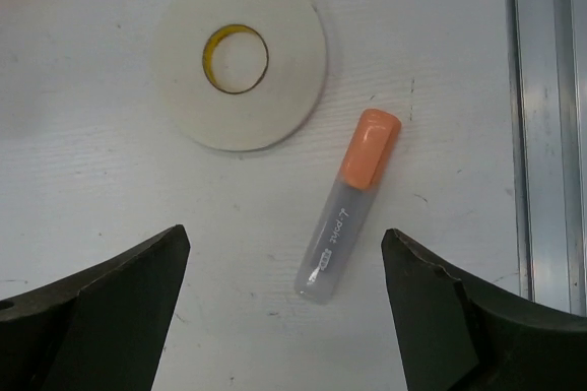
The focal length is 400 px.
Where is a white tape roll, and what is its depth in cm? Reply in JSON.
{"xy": [250, 1], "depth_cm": 23.5}
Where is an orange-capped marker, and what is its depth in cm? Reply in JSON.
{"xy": [365, 161], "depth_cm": 22.3}
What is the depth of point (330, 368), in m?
0.253
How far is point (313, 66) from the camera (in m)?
0.232
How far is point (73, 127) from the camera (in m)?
0.270
